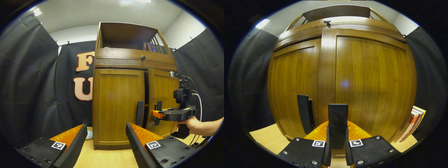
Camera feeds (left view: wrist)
**Question:** Camera-to-shoe cabinet seen at x=119, y=96 range, in inches?
**Answer:** 17 inches

**Question:** Does the gap between the lens and point x=120, y=136 exceed 10 inches? Write 1 for yes and 0 for no.
**Answer:** 1

**Question:** How far from the camera would you say point x=137, y=90 is, in inches?
**Answer:** 18 inches

